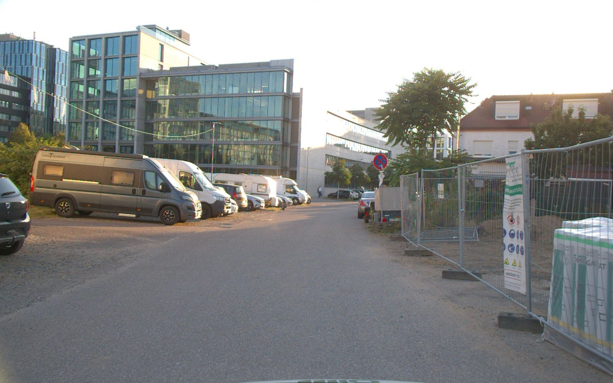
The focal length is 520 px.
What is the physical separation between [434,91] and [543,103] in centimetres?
2310

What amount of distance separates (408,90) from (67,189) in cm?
1367

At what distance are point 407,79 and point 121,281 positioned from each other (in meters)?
15.5

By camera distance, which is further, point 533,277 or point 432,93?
point 432,93

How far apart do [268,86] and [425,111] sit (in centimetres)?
5856

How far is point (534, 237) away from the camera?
6.00m

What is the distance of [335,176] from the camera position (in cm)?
7473

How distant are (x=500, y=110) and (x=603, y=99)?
752 cm

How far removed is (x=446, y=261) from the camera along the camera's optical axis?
11421 millimetres

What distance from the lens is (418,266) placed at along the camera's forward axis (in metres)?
10.5

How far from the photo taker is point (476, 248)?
1365cm

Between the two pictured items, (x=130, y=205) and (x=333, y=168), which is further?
(x=333, y=168)

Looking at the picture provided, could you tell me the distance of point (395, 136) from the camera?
20.9 metres

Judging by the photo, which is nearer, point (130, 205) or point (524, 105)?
point (130, 205)

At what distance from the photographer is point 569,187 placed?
20.4 m

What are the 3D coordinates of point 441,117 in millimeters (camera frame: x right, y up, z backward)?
(5097, 2645, -20297)

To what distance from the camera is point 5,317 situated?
594cm

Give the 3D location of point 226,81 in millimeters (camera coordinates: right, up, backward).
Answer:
(-13203, 15789, -79707)

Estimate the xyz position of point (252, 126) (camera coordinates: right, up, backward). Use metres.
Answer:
(-8.88, 8.95, -77.81)

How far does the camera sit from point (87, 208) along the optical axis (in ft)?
65.3

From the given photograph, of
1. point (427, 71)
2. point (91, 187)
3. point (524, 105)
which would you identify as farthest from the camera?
point (524, 105)

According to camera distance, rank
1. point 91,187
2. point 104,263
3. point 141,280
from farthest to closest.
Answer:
point 91,187, point 104,263, point 141,280

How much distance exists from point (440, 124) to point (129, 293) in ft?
50.3
